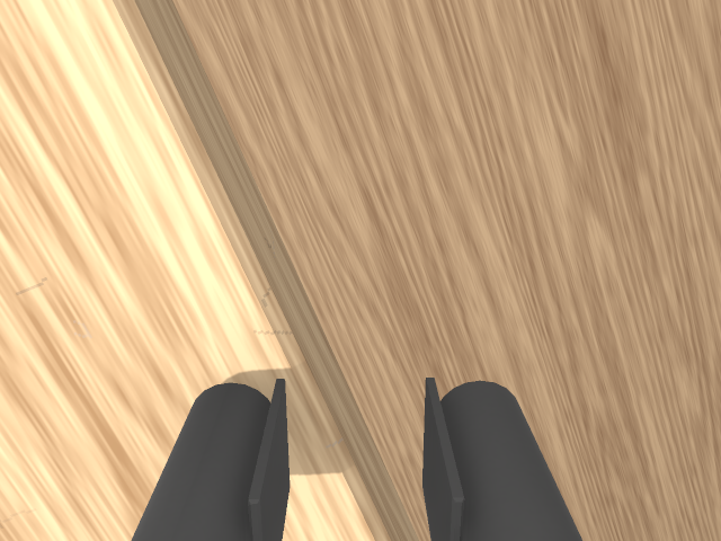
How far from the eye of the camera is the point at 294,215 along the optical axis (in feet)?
2.470

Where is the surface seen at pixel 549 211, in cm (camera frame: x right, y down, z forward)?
(22.4, -7.0, 77.0)

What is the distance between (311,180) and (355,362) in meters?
0.237

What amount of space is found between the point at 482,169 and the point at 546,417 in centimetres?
34.9

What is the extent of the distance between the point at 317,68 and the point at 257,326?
651 millimetres

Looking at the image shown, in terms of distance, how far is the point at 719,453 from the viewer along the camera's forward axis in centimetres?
89.9

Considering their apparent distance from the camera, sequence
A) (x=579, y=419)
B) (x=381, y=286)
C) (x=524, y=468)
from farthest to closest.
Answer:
(x=579, y=419) → (x=381, y=286) → (x=524, y=468)

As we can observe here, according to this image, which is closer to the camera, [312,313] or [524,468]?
[524,468]

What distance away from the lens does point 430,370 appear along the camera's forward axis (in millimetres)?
829

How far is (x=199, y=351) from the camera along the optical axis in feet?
0.305

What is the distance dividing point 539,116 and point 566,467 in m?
0.477

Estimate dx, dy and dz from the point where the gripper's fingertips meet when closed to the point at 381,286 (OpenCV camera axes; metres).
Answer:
(0.026, -0.004, 0.693)

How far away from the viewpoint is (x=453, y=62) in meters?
0.708

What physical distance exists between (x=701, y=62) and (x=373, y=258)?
0.428 metres

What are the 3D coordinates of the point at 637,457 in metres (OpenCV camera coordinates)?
(0.380, 0.256, 0.893)

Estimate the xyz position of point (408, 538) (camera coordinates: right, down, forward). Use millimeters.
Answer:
(9, 53, 128)

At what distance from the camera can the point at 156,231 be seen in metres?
0.087

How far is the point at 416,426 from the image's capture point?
0.855 m

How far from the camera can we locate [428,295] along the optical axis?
0.796 meters

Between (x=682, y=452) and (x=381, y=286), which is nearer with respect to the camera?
(x=381, y=286)

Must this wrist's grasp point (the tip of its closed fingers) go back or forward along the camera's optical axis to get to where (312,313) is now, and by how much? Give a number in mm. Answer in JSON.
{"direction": "forward", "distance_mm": 23}

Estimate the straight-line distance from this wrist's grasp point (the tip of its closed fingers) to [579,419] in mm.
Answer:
844

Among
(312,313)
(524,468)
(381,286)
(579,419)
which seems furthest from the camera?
(579,419)

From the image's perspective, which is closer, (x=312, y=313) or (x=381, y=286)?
(x=312, y=313)

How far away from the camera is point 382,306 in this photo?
0.796m

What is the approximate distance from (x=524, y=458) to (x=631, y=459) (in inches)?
36.36
